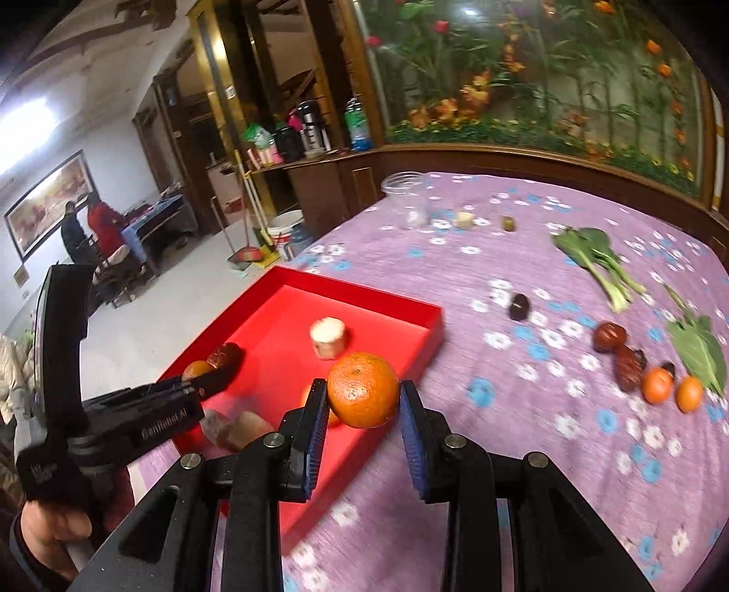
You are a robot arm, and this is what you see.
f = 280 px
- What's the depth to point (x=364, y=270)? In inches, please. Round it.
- Around 15 inches.
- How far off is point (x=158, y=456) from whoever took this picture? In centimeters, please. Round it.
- It's roughly 21 centimeters from the lens.
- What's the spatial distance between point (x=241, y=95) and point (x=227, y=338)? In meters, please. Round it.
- Roughly 2.11 meters.
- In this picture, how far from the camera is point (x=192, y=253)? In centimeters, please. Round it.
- It's 300 centimeters away.
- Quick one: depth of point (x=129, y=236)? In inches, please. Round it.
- Roughly 94 inches.
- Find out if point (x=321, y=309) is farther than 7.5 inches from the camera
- yes
